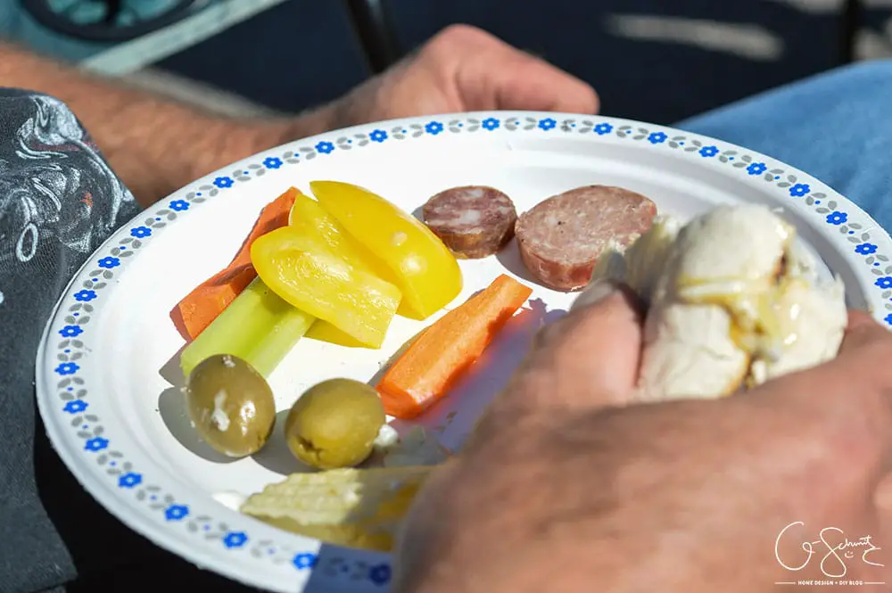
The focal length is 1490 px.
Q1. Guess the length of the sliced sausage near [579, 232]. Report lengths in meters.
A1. 0.042 m

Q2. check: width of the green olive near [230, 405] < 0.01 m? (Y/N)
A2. N

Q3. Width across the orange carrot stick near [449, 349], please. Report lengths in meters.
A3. 0.016 m

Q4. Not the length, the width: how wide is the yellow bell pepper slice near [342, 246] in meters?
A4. 0.024 m

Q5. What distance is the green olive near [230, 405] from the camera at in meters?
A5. 0.385 m

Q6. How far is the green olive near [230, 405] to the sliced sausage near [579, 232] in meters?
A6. 0.127 m

